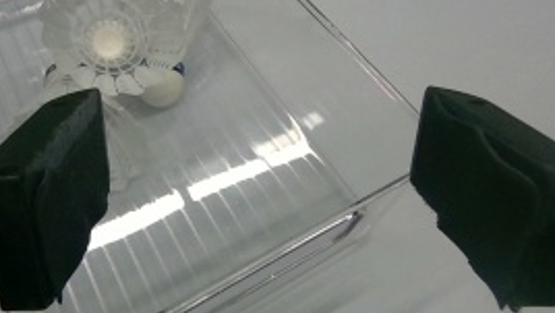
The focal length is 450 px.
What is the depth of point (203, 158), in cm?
24.5
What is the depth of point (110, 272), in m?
0.21
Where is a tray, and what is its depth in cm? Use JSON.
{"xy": [280, 144], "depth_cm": 25.3}
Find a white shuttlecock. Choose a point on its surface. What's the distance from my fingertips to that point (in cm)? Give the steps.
Where the fingertips would meet: pixel (250, 115), depth ≈ 10.8 cm
White shuttlecock: pixel (125, 7), depth ≈ 23.6 cm
Forward = object depth - fingertip depth = 23.6 - 10.8 = 12.8 cm
Right of the fingertips ≈ -6.0 cm
Down from the fingertips ≈ -6.2 cm
Straight-line distance = sqrt(forward^2 + right^2 + down^2) = sqrt(12.8^2 + (-6.0)^2 + (-6.2)^2) = 15.4 cm
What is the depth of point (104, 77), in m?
0.23
